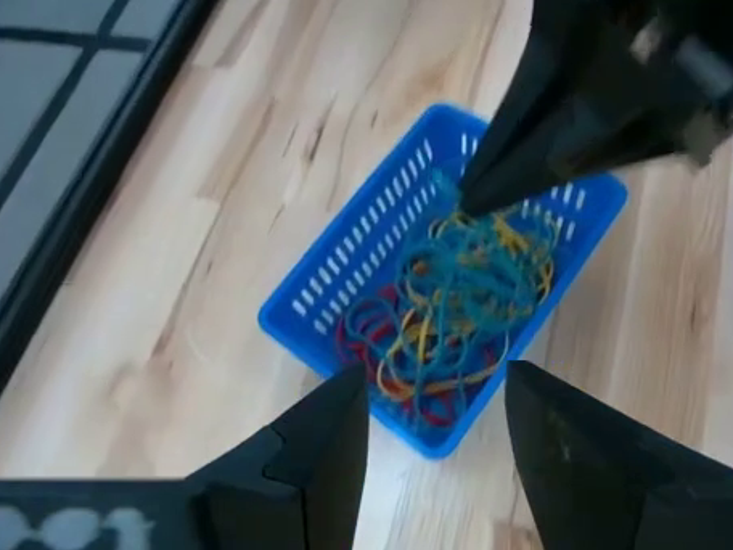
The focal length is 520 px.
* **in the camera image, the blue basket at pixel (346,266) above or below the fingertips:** above
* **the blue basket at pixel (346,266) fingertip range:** 18.0 cm
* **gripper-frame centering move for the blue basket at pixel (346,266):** 3.7 cm to the left; 2.7 cm down
